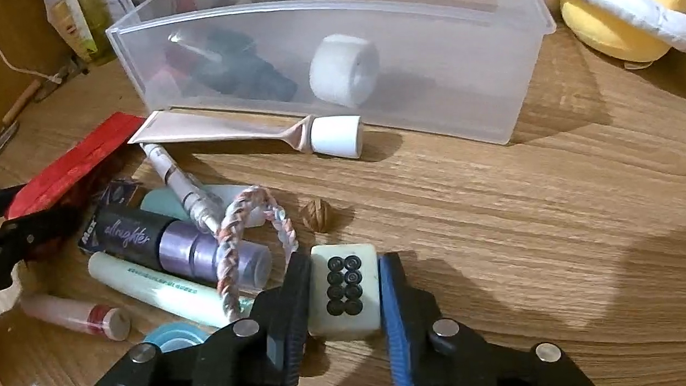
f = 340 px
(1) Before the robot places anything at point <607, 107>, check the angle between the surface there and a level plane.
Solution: 0 deg
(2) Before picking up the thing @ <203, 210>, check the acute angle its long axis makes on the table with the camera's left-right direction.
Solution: 44 deg
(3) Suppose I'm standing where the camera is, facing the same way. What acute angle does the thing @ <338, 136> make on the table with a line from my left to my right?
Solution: 9 deg
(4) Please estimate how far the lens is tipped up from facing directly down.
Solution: 38 deg
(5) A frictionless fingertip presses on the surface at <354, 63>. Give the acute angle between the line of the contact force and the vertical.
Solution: 86 deg
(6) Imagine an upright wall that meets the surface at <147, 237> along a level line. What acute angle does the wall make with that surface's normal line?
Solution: 9 deg
